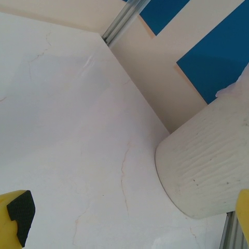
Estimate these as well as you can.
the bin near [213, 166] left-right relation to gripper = right
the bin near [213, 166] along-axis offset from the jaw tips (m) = 0.25
